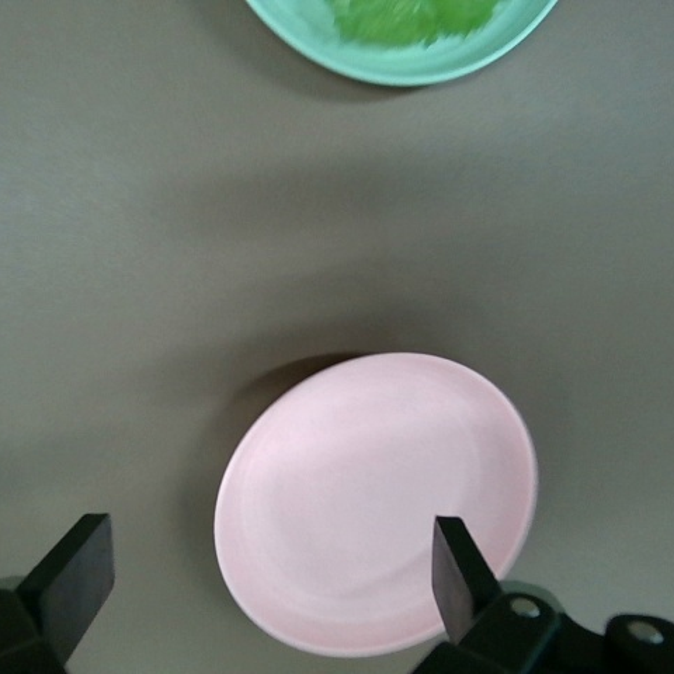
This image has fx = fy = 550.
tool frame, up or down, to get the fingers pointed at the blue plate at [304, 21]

Move up.

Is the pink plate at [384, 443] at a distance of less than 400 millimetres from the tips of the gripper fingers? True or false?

True.

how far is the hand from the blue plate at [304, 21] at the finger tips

Close to 248 millimetres.

